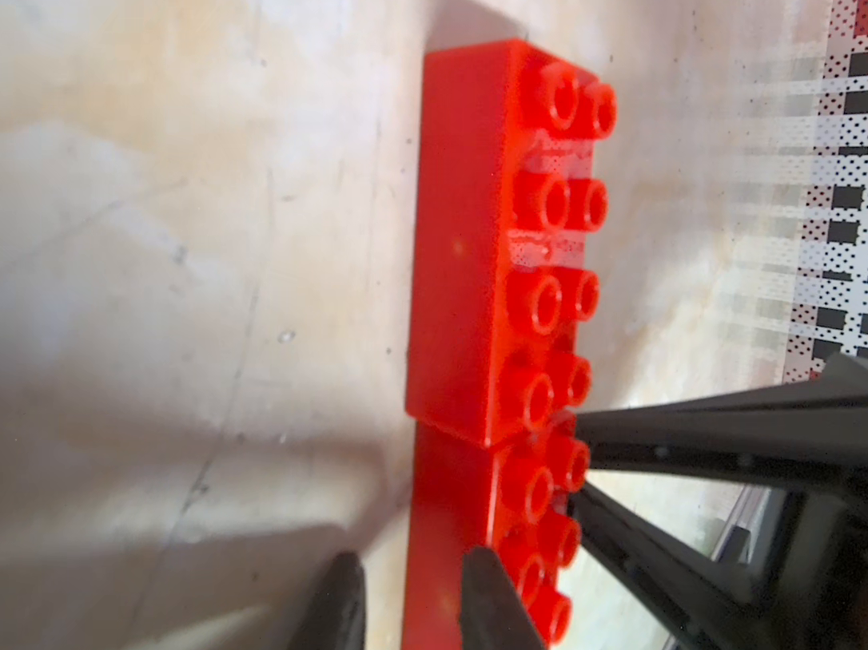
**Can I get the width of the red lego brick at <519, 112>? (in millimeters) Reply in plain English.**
The red lego brick at <519, 112> has a width of 32 mm.

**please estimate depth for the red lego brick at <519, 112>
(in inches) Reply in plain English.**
From the viewpoint of this photo, the red lego brick at <519, 112> is 3.3 in away.

